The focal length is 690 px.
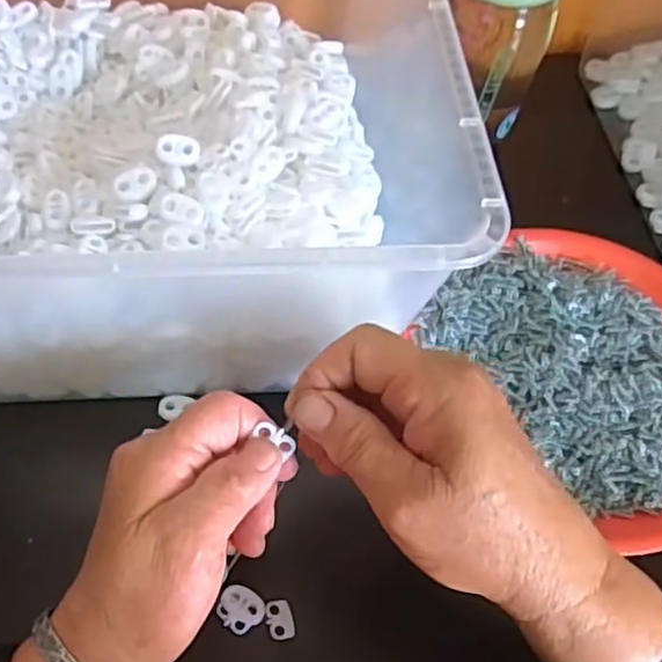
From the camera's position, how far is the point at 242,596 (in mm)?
318

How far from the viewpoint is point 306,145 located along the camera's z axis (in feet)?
1.312

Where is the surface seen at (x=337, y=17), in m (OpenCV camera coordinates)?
(-0.001, -0.201, 0.497)

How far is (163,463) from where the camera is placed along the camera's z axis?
0.788 ft

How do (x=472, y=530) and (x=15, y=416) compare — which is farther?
(x=15, y=416)

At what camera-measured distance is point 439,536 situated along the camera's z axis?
23.9 centimetres

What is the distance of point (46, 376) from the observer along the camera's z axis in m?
0.340

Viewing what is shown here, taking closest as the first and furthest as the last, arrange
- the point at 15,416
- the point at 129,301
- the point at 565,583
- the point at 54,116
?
the point at 565,583
the point at 129,301
the point at 15,416
the point at 54,116

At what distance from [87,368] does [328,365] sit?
143 millimetres

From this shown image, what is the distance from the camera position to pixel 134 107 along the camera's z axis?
1.346 ft

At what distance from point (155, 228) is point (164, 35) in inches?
6.50

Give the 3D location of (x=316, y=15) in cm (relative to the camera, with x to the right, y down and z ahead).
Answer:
(-1.5, -20.9, 51.1)

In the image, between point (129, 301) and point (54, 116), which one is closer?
point (129, 301)

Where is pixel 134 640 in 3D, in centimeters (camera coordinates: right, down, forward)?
(-6.9, 10.9, 22.1)

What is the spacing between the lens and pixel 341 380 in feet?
0.881

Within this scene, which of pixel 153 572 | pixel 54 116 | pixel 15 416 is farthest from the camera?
pixel 54 116

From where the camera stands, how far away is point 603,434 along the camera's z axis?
1.244 ft

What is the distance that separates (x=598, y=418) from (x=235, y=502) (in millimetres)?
225

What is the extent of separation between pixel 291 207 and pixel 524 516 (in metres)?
0.193

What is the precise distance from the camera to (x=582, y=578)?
0.801 feet

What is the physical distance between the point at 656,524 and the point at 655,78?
1.138 ft

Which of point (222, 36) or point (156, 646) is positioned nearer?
point (156, 646)
